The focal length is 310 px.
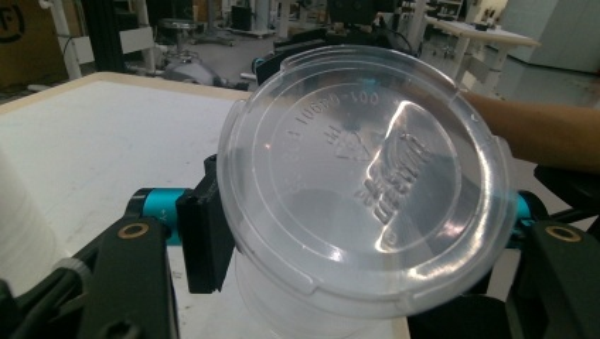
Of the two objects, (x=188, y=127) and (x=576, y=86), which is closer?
(x=188, y=127)

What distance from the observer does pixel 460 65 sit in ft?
9.72

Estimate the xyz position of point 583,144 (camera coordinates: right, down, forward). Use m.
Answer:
(0.286, -0.024, 0.306)

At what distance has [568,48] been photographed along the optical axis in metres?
3.78

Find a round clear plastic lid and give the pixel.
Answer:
[365,181]

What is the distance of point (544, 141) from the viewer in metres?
0.31

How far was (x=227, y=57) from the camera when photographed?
10.523ft

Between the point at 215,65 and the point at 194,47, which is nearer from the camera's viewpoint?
the point at 215,65

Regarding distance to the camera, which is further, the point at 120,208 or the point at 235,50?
the point at 235,50

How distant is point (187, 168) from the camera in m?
0.36

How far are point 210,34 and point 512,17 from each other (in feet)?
12.98

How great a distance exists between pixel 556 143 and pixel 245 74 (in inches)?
104.38

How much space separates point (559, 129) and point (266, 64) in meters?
0.30

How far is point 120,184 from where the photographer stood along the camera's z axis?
317 millimetres

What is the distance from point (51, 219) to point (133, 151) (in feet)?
0.43

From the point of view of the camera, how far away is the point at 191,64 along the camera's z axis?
1.95m

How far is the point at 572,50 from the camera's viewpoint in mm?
3776

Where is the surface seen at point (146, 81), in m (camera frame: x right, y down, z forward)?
(-0.319, -0.183, 0.639)
